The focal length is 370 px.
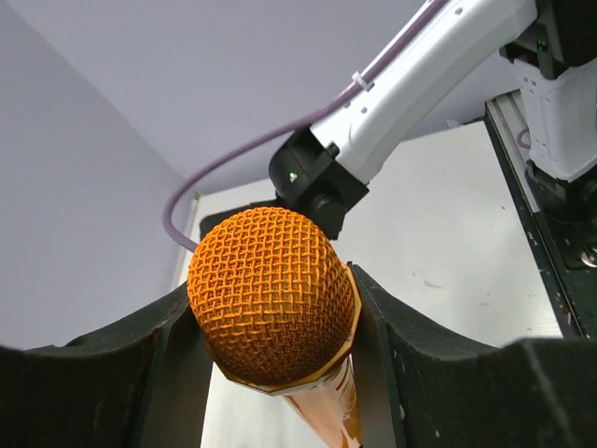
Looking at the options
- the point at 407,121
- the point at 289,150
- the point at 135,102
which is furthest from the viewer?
the point at 135,102

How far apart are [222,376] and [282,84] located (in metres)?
0.582

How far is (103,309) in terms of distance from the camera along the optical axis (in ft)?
2.215

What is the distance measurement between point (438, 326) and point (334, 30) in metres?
0.688

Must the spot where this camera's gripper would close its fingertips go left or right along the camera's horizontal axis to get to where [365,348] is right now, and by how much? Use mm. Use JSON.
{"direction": "right", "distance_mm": 25}

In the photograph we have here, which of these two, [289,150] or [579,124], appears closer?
[289,150]

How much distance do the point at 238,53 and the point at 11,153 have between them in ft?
1.388

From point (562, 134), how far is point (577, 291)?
251mm

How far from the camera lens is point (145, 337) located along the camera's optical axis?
7.8 cm

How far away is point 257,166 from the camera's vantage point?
3.082 feet

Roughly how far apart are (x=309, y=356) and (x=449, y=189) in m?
0.654

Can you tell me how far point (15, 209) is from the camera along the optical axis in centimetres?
56.6

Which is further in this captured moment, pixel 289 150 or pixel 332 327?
pixel 289 150

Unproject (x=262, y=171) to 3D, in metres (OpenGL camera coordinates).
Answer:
(-0.100, 0.148, -0.951)

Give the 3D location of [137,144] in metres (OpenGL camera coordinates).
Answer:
(-0.381, 0.196, -0.848)

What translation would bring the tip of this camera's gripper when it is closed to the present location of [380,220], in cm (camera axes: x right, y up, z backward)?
(16.1, 3.4, -56.4)

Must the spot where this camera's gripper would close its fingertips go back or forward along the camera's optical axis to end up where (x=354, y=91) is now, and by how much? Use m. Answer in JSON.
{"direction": "forward", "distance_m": 0.150}

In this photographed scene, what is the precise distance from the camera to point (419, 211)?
687 mm

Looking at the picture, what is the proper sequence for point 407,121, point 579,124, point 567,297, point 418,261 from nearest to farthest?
1. point 407,121
2. point 579,124
3. point 567,297
4. point 418,261

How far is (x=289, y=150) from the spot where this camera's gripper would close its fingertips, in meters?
0.197

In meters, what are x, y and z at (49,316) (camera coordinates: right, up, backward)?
(-0.405, -0.142, -0.582)

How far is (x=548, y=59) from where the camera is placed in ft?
1.001

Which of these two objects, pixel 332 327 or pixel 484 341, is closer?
pixel 332 327

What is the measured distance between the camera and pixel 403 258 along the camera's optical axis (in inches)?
25.50

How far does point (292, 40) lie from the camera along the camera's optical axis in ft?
2.219

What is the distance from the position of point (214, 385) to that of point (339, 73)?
0.641 m

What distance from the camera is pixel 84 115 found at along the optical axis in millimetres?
725
